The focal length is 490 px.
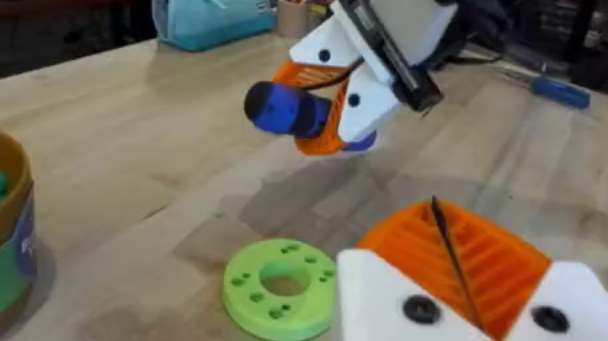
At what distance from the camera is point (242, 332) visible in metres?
0.329

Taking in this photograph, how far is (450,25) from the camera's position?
1.022 ft

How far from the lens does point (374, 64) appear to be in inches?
13.57

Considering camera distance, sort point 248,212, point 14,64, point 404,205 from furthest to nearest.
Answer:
point 14,64 > point 404,205 > point 248,212

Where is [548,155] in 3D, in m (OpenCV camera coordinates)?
(0.314, -0.020, 0.616)

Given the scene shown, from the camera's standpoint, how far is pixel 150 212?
420 mm

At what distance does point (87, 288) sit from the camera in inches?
13.57

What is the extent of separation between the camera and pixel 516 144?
62.5 centimetres

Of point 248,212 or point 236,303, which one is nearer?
point 236,303

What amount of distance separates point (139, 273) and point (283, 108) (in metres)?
0.162

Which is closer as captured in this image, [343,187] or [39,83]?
[343,187]

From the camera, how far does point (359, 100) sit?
0.369 metres

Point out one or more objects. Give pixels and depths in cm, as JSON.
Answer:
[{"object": "teal pouch", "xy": [215, 4], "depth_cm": 73.5}]

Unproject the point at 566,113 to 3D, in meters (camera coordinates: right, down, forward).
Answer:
(0.400, -0.086, 0.734)

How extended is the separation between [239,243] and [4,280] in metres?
0.168

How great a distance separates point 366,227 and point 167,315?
0.193 m

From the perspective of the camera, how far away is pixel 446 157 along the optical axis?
0.572 m

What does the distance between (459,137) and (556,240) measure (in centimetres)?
19.8
